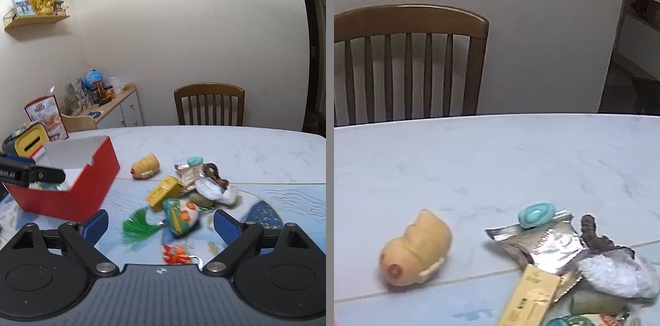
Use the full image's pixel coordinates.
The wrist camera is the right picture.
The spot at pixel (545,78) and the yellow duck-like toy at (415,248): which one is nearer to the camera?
The yellow duck-like toy at (415,248)
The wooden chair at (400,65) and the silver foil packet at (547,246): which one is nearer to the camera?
The silver foil packet
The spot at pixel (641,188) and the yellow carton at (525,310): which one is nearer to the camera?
The yellow carton at (525,310)
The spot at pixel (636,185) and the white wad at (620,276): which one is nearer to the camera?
The white wad at (620,276)
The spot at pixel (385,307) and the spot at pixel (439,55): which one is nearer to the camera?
The spot at pixel (385,307)
